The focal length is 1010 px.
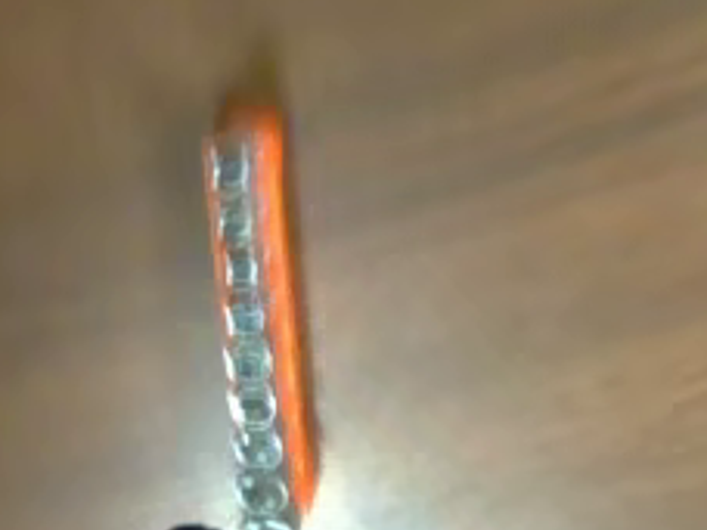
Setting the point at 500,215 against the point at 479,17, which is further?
the point at 500,215

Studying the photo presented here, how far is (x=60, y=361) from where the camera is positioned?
0.954 feet

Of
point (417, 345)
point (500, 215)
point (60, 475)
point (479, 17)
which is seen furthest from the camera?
point (60, 475)

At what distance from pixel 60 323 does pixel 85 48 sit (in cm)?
7.8

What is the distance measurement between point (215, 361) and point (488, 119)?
0.334 ft

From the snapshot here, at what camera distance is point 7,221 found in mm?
272

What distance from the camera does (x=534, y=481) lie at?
11.31 inches

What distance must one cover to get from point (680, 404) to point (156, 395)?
0.473ft

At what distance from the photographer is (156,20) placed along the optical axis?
24.1 centimetres

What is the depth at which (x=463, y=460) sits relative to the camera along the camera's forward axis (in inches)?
11.31

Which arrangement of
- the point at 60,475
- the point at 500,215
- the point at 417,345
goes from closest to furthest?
the point at 500,215 → the point at 417,345 → the point at 60,475

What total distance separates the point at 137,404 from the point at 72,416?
20mm

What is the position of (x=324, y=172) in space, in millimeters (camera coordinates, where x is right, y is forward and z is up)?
(-6, 252, 23)

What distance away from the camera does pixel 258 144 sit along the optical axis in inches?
9.83

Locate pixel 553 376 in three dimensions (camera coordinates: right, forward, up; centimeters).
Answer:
(5.4, 27.0, -3.0)

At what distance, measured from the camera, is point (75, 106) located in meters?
0.254

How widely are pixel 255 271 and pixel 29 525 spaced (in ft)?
0.383

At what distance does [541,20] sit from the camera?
225mm

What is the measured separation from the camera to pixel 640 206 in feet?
0.796

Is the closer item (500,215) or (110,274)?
(500,215)

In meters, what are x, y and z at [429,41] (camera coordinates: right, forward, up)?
(0.018, 0.232, 0.052)

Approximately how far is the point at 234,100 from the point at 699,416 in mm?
149

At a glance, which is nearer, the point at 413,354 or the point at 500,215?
the point at 500,215
